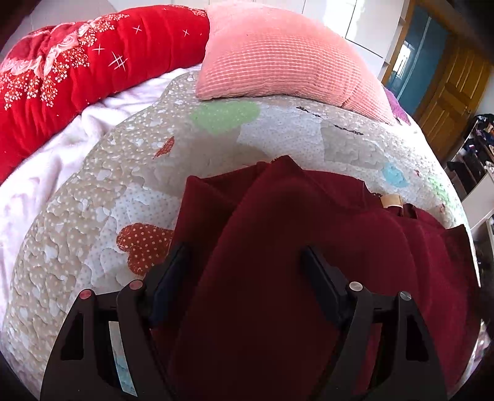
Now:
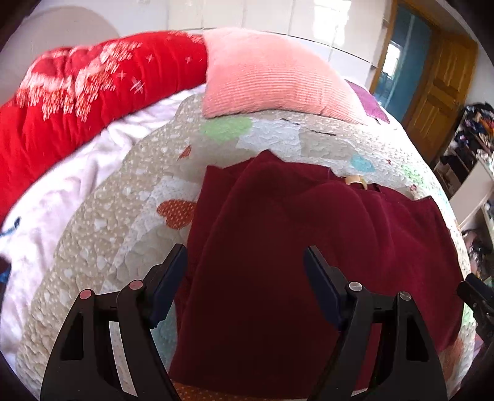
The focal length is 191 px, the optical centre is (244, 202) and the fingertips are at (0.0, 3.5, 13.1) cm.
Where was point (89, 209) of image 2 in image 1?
[40, 230]
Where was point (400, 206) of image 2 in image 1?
[437, 239]
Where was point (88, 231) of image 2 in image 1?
[38, 262]
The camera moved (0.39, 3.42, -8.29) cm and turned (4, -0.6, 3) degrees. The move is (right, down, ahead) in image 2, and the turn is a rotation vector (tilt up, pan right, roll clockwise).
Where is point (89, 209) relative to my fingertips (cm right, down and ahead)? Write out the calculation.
Same point in image 1: (40, 230)
Lens distortion: too large to triangulate
Estimated depth ≈ 18.3 cm
Right of the camera ≈ -19.6 cm
Down from the camera ≈ 1.0 cm
Offset = (right, down, depth) - fingertips = (-19.6, 1.0, 18.3) - (0.0, 3.5, 13.1) = (-19.6, -2.5, 5.2) cm
Is that point where the fingertips would close? no
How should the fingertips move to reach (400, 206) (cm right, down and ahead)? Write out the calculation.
Same point in image 1: (437, 239)
Lens distortion: too large to triangulate
Estimated depth ≈ 22.8 cm
Right of the camera ≈ 24.8 cm
Down from the camera ≈ 0.7 cm
Offset = (right, down, depth) - fingertips = (24.8, 0.7, 22.8) - (0.0, 3.5, 13.1) = (24.8, -2.8, 9.7) cm
Is that point where the fingertips would close? no
